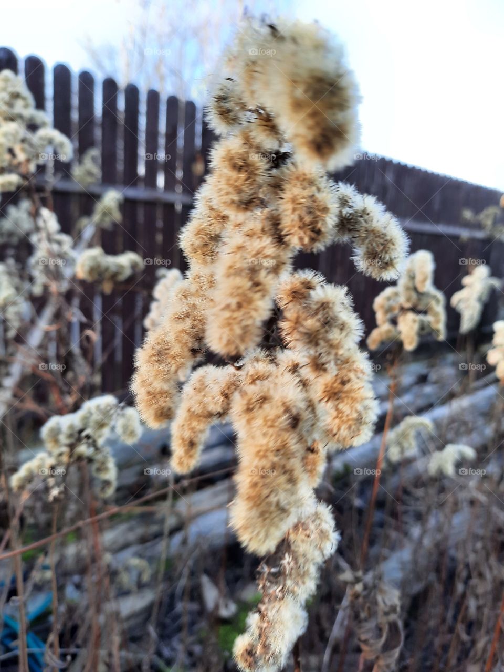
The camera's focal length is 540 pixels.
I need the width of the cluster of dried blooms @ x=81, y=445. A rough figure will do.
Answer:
6 centimetres
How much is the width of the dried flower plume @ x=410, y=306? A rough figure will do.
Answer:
6 centimetres
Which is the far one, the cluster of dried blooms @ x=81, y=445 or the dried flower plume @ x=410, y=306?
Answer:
The dried flower plume
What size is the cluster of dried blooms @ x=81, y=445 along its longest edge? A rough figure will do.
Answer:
10 centimetres
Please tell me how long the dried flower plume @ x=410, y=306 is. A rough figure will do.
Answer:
9 centimetres
